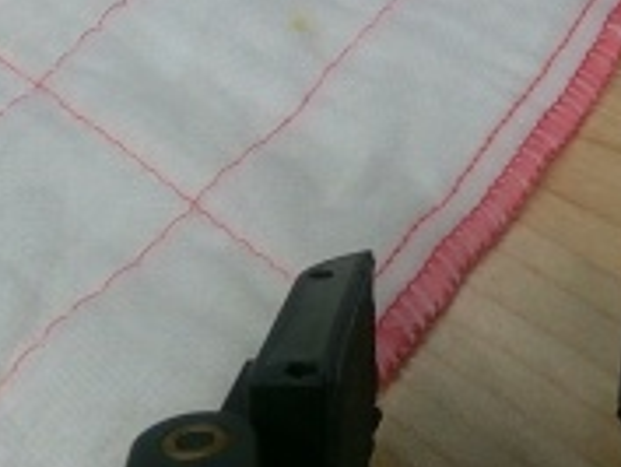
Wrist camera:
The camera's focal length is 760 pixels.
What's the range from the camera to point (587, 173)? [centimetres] Its depth is about 13.5 cm.
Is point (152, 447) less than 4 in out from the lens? yes
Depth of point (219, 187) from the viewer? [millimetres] Maybe 144 mm.
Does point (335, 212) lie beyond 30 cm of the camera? no
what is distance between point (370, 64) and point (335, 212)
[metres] approx 0.036 m
